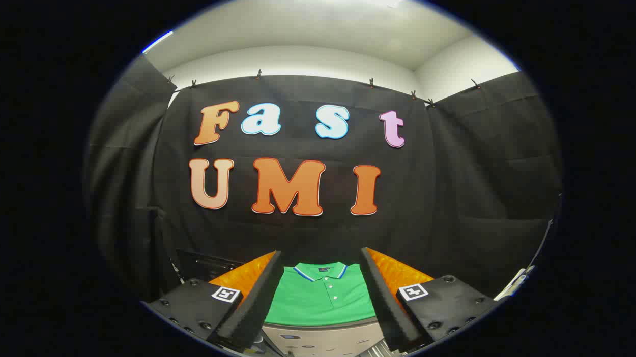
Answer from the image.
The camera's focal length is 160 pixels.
the spot at [406, 187] vs the green polo shirt located at [320, 298] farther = the spot at [406, 187]
the spot at [459, 212] vs the spot at [337, 63] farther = the spot at [337, 63]
lens-to-spot at [346, 112] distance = 960 mm
point-to-point distance the green polo shirt located at [320, 298]–the spot at [337, 63] = 1678 mm
3D dist the spot at [276, 74] to the spot at [300, 171] = 845 mm
measured depth of the spot at [276, 74] = 919 mm
viewer distance to the spot at [382, 129] = 983 mm
camera range to the spot at [300, 171] = 892 mm
